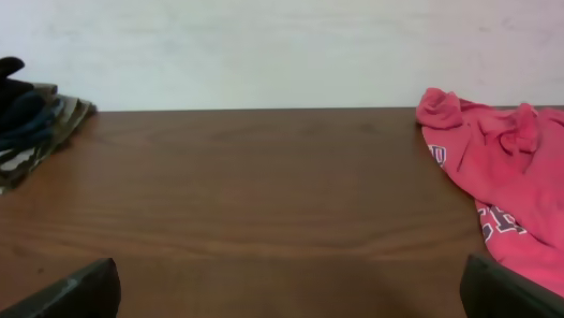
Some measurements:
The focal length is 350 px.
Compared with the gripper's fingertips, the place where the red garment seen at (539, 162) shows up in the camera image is higher.
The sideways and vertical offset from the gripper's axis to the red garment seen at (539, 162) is 11.8 inches right and 4.1 inches down.
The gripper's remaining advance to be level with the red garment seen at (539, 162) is 11.9 inches.
